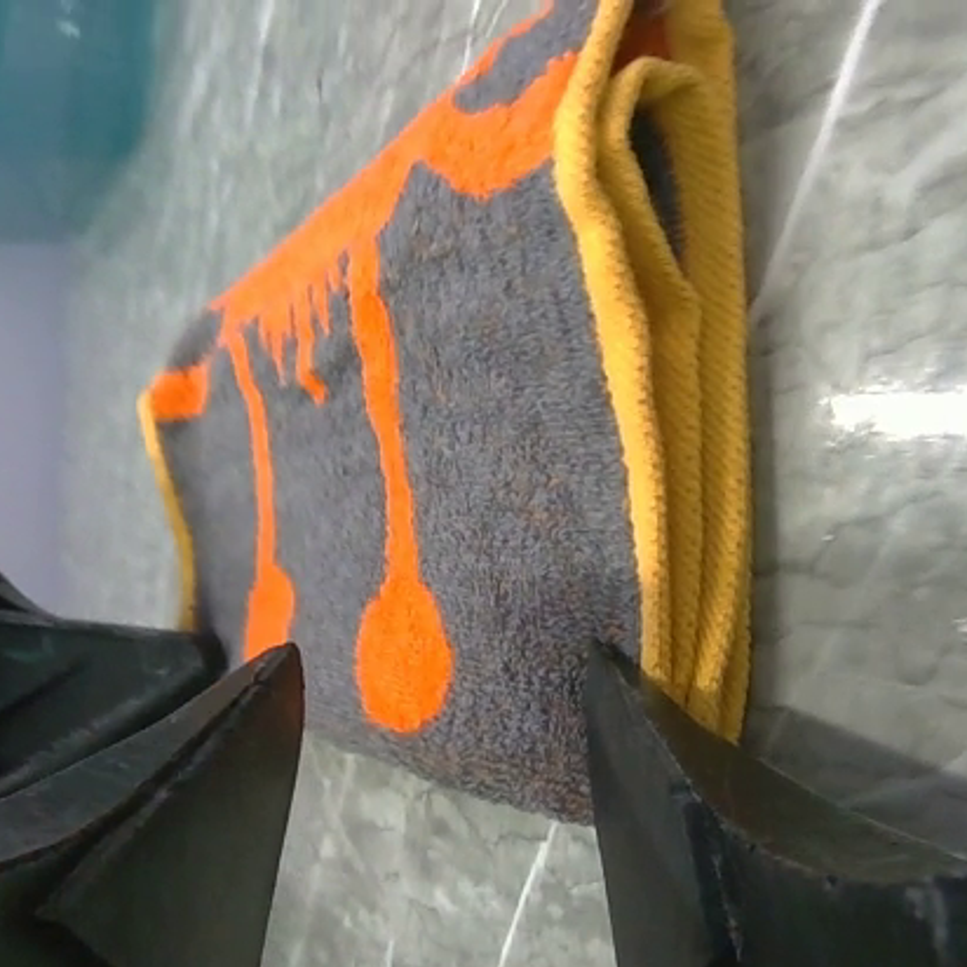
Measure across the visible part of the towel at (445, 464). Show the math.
Real size ~ 13.0 cm
Opposite edges: (437, 100), (453, 787)
Size in pixels = sqrt((453 - 437)**2 + (787 - 100)**2) = 687 px
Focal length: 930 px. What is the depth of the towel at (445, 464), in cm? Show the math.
Depth = focal length * real size / size in pixels = 930 * 13.0 / 687 = 17.6 cm
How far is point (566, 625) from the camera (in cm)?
14.6
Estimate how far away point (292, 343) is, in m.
0.228
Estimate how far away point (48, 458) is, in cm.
73.8
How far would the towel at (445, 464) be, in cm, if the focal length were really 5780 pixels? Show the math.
Depth = focal length * real size / size in pixels = 5780 * 13.0 / 687 = 109.4 cm
